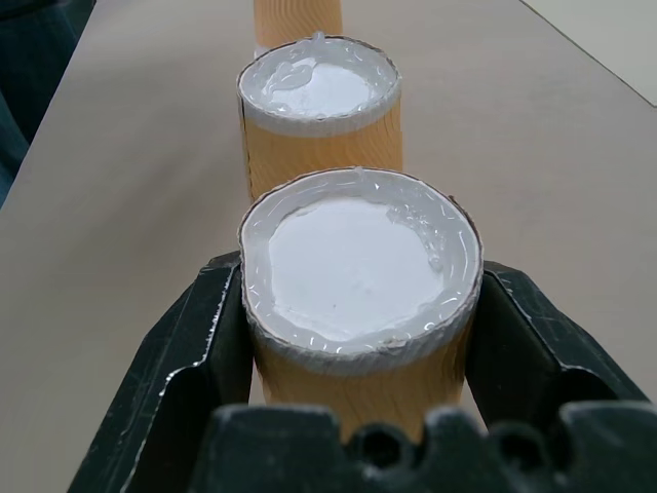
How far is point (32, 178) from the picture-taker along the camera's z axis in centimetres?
23.2

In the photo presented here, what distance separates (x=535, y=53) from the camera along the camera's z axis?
318mm

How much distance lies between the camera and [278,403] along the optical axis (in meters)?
0.085

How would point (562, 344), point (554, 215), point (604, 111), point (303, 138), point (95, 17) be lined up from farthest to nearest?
point (95, 17), point (604, 111), point (554, 215), point (303, 138), point (562, 344)

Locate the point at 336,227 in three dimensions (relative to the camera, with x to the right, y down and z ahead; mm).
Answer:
(2, -4, 90)

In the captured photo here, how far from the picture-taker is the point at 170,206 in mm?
214

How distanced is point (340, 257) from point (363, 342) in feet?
0.070

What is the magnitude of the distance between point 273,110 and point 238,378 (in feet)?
0.272

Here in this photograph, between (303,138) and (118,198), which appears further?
(118,198)

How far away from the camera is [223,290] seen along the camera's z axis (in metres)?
0.079

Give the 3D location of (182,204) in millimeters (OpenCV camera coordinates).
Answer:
(-76, -21, 215)

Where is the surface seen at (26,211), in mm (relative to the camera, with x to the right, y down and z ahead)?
(-160, -18, 215)

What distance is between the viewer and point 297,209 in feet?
0.307

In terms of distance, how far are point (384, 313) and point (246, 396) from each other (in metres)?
0.033

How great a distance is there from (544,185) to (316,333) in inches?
7.73

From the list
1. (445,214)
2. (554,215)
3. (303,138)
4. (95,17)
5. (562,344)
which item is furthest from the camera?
(95,17)

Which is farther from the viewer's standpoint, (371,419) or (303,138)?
(303,138)

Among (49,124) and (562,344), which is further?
(49,124)

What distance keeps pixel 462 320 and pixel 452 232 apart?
0.020 metres

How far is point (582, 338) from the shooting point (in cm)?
6.4

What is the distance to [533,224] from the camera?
0.659 feet

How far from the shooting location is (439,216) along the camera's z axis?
0.289 ft

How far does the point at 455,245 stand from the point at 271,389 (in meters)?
0.048
